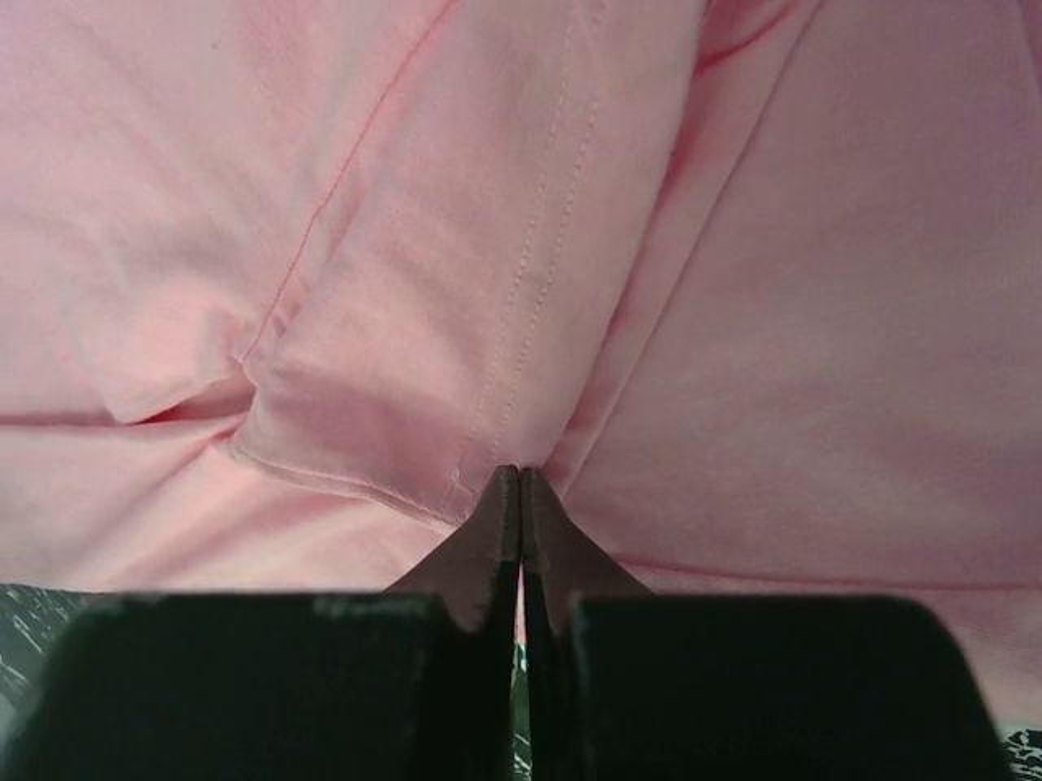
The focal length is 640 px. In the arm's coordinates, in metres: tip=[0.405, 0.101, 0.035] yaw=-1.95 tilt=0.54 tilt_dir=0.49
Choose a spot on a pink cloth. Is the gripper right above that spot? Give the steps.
Pink cloth: pixel (700, 261)
Going straight down, the gripper lands at: (537, 457)
Error right in the image ~ 0.032 m
Error up in the image ~ 0.053 m
Image right, in the arm's axes = (cos(yaw), sin(yaw)) = (cos(-1.95), sin(-1.95)) = (-0.370, -0.929)
Image up, in the arm's axes = (-sin(yaw), cos(yaw)) = (0.929, -0.370)
Move = error right * image right + error up * image up = 0.032 * (-0.370, -0.929) + 0.053 * (0.929, -0.370) = (0.037, -0.049) m
New position = tip + move = (0.405, 0.101) + (0.037, -0.049) = (0.442, 0.052) m
Length of the move = sqrt(0.037**2 + (-0.049)**2) = 0.061 m
Lined up (within 0.02 m)? 0.061 >= 0.02, so no
